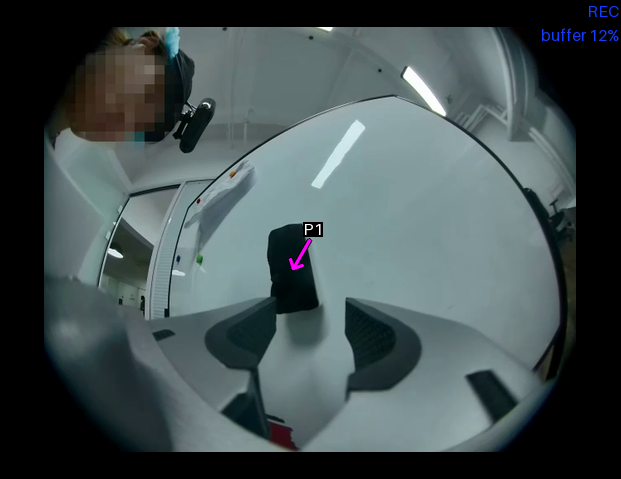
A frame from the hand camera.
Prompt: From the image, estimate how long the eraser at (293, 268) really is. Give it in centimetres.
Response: Roughly 10.6 cm.

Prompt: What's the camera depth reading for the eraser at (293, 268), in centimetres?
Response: 13.9 cm, roughly.

